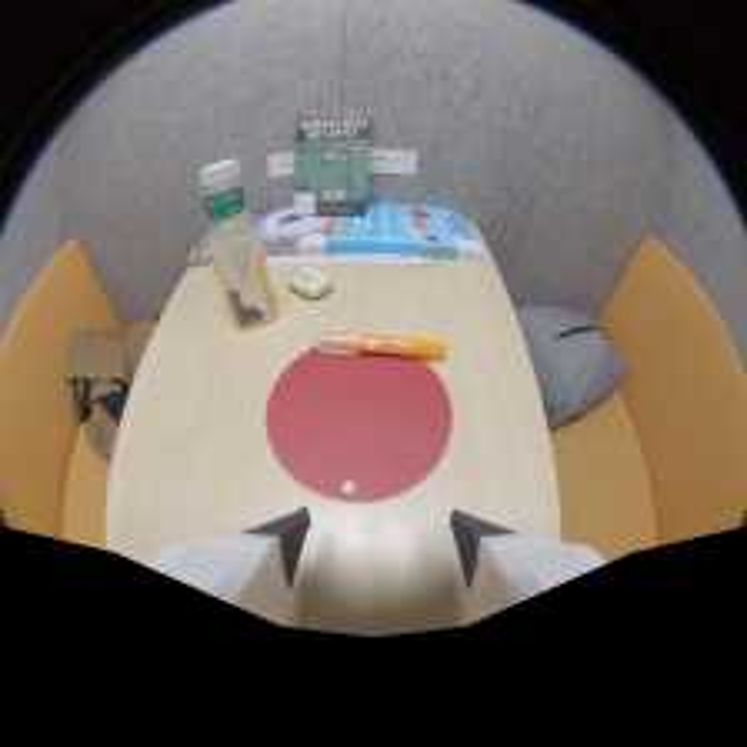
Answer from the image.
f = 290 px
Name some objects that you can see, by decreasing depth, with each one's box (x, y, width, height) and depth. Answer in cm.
- gray bag: [517, 307, 110, 123]; 47.8 cm
- blue package: [327, 203, 153, 57]; 44.8 cm
- white power strip: [267, 150, 150, 27]; 44.5 cm
- green book: [293, 117, 77, 100]; 42.4 cm
- orange highlighter pen: [310, 333, 137, 27]; 29.1 cm
- red round mat: [267, 350, 183, 154]; 25.3 cm
- clear plastic bottle: [200, 160, 77, 170]; 24.1 cm

